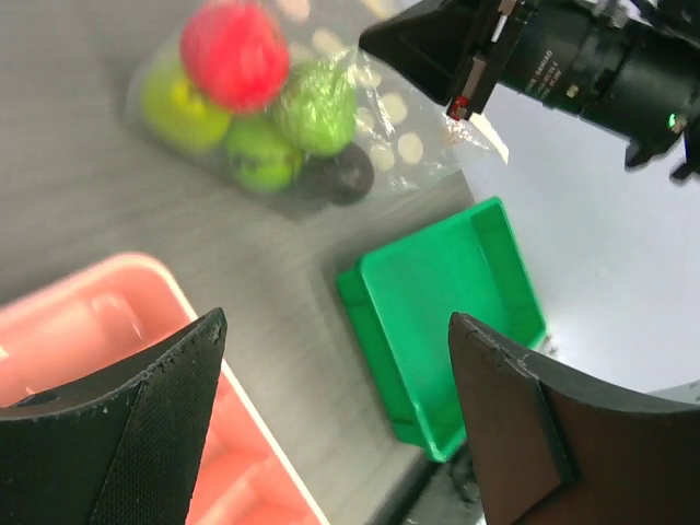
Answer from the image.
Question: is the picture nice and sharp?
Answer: not really, much of it looks soft and a bit blurry.

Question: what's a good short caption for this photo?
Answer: robot gripper above bins and bagged produce

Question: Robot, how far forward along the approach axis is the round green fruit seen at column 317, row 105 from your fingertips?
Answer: 9.5 inches

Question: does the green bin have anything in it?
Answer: no, the green bin looks empty.

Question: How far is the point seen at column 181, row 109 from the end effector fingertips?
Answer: 10.4 inches

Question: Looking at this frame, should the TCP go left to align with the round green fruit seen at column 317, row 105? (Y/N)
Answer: Y

